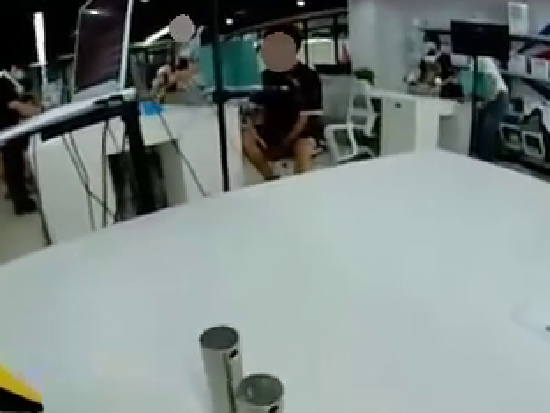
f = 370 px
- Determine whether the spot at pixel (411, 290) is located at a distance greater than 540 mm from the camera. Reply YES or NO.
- NO
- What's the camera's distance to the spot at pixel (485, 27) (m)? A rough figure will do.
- 3.06 m
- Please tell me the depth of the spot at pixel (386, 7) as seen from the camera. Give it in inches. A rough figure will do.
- 200 in
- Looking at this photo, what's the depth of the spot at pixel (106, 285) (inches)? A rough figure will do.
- 13 in
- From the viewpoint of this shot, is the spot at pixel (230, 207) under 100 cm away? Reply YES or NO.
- YES
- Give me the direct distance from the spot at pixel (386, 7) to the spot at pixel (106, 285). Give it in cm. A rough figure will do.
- 607 cm
